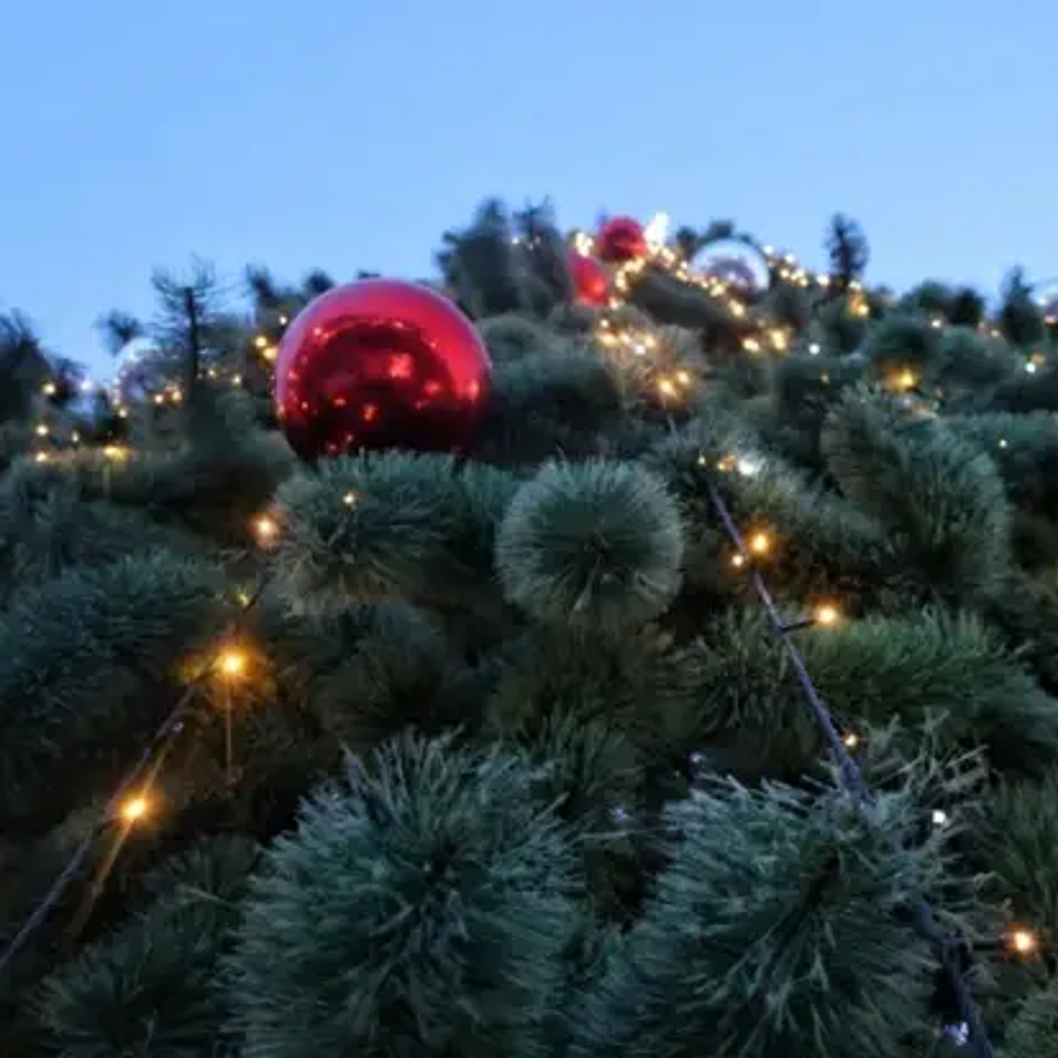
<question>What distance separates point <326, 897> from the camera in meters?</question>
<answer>about 0.646 m</answer>
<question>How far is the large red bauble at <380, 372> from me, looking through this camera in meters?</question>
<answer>about 1.387 m</answer>
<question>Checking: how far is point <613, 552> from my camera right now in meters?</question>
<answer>about 1.030 m</answer>
